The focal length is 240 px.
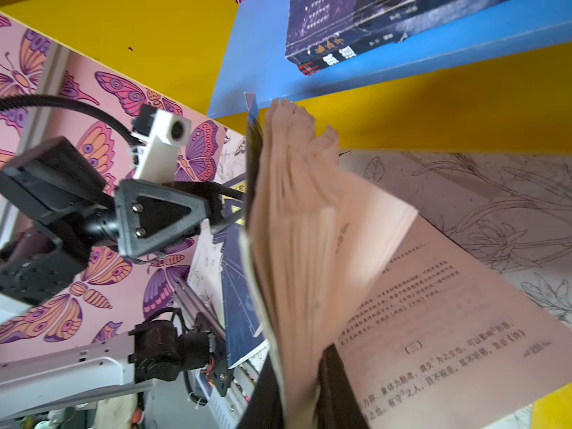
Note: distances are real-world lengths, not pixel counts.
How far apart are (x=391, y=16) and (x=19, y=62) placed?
2.528ft

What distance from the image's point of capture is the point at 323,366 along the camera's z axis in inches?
2.94

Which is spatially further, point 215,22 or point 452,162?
point 215,22

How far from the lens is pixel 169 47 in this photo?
39.4cm

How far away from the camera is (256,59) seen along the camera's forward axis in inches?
13.05

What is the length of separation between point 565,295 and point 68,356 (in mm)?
593

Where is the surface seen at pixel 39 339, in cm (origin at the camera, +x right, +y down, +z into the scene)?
(-58.7, 28.0, 62.1)

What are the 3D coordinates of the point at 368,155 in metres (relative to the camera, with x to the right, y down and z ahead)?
(0.114, -0.077, 0.327)

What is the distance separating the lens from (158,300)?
765 mm

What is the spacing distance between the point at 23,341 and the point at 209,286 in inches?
17.10

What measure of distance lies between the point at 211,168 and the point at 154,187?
61.0 cm

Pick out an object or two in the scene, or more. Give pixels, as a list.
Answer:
- pages (297, 222)

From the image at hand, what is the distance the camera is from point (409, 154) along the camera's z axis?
28.1cm

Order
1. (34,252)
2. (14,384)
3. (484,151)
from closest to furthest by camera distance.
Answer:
1. (484,151)
2. (34,252)
3. (14,384)

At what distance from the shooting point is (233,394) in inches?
17.51

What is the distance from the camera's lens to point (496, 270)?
0.200m

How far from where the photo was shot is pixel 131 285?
71.6cm

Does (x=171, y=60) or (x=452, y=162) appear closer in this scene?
(x=452, y=162)
